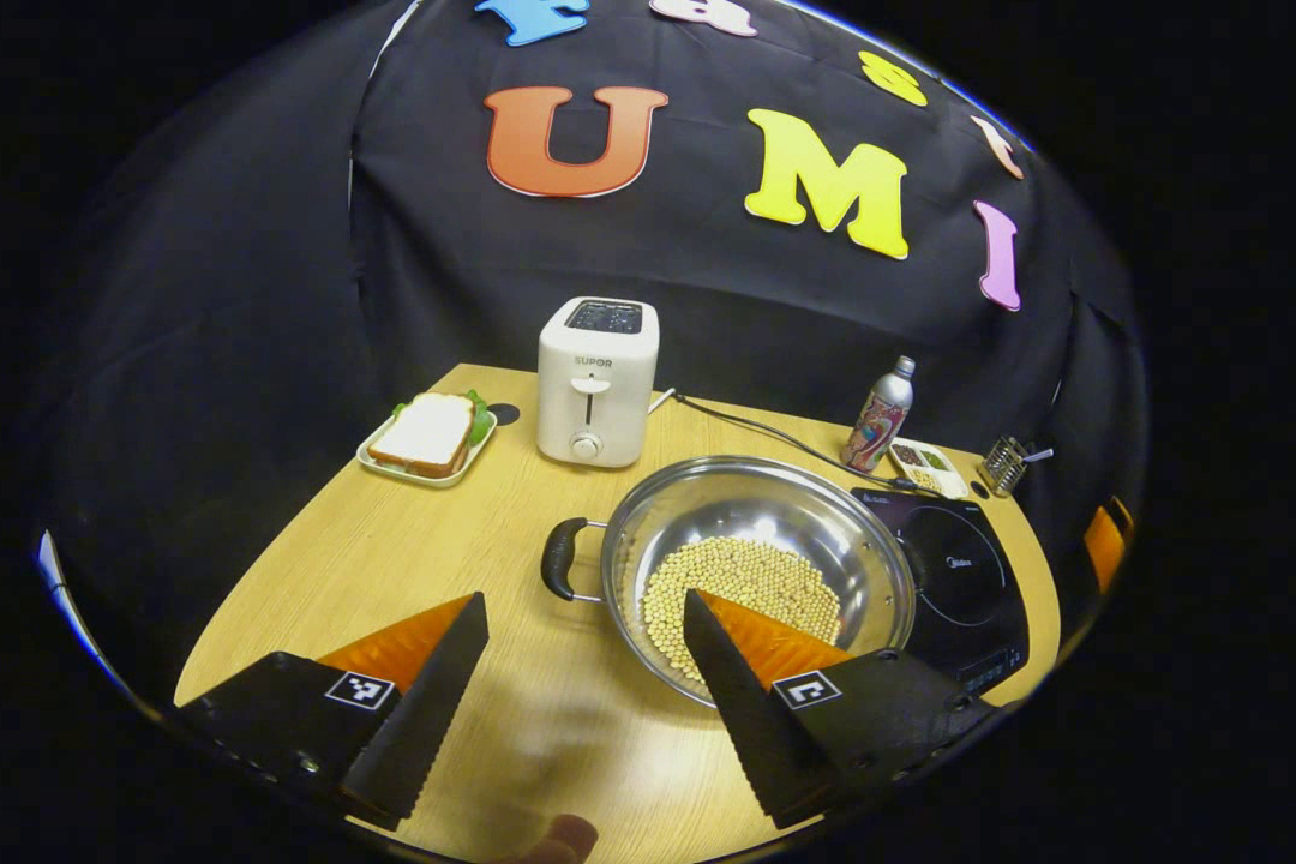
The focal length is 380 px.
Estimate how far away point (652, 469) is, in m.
0.424
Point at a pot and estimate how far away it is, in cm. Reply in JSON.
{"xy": [717, 496], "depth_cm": 32.4}
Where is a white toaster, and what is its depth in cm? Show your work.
Pixel: (599, 343)
Edge pixels: (537, 373), (652, 388)
Size in pixels = √((652 - 537)² + (388 - 373)²) = 116 px
Actual size ≈ 10.9 cm
Depth = focal length × actual size / size in pixels = 380 × 10.9 / 116 = 35.7 cm
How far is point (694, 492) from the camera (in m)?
0.319
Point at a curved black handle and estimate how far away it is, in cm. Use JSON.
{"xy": [562, 538], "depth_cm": 24.8}
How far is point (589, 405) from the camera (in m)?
0.361
